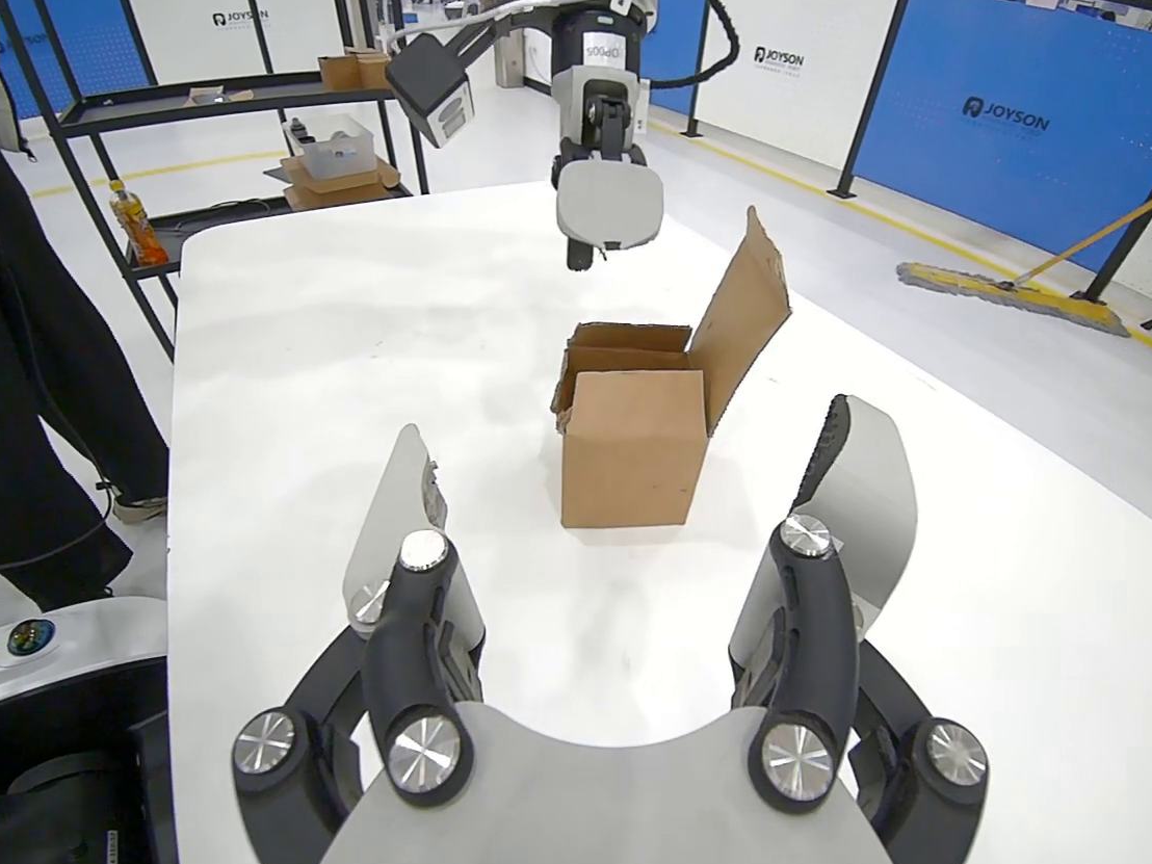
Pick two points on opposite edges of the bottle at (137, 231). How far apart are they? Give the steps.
Actual size: about 19.8 cm
Edges: (112, 180), (154, 265)
Size in pixels = sqrt((154 - 112)^2 + (265 - 180)^2) = 95 px
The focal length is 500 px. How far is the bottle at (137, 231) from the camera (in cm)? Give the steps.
Depth = focal length * actual size / size in pixels = 500 * 19.8 / 95 = 104.2 cm
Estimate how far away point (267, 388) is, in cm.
39.5
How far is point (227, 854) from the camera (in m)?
0.19
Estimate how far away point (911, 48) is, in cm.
224.2
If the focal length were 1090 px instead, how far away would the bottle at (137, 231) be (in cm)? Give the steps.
Depth = focal length * actual size / size in pixels = 1090 * 19.8 / 95 = 227.2 cm
